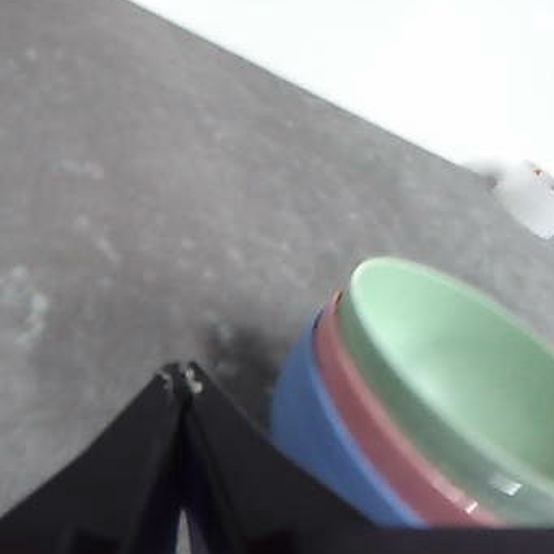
Q1. What lateral correction lines the TCP up with the blue bowl at pixel (307,431), in centimetres?
A1. Right: 5.5 cm

Q2. how far are the fingertips from the red bowl at pixel (419,484), in centimetres?
A2. 18.8 cm

Q3. How far is the blue bowl at pixel (307,431) in front of your fingers, counting only the direction they point, in centimetres?
A3. 15.5 cm

Q4. In the eye-in-hand camera, how far vertically is the blue bowl at pixel (307,431) from the gripper's approach line, in centimetres?
A4. Down: 11.9 cm

Q5. How far does the camera sit from the green bowl at pixel (484,398), in centimetres?
A5. 40.0 cm

Q6. What planar nudge makes the fingers point straight at the green bowl at pixel (484,398), in centimetres?
A6. Right: 16.4 cm, then down: 15.0 cm

